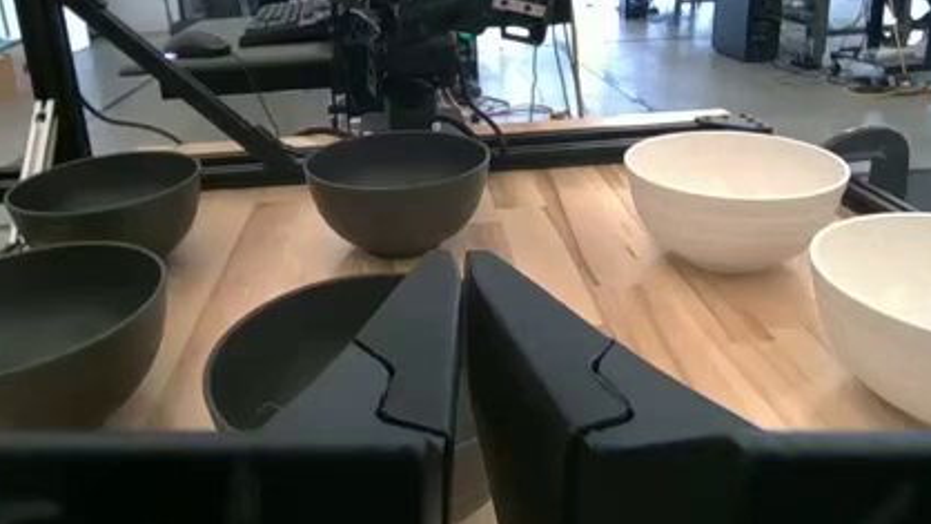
Depth reading at the white bowl near (765, 217)? Roughly is fine. 468 millimetres
Depth reading at the black bowl near (364, 190)? Roughly is fine. 527 millimetres
Depth reading at the light worktable near (724, 328)? Roughly is fine. 456 millimetres
